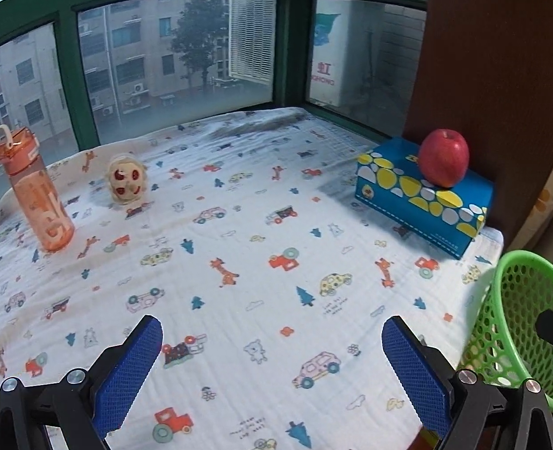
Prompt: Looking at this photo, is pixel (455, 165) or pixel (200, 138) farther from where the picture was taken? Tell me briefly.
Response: Pixel (200, 138).

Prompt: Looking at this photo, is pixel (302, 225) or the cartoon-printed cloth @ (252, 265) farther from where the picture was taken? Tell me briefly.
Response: Pixel (302, 225).

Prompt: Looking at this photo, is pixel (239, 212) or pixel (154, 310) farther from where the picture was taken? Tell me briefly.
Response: Pixel (239, 212).

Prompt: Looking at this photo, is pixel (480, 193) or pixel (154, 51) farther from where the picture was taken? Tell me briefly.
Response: Pixel (154, 51).

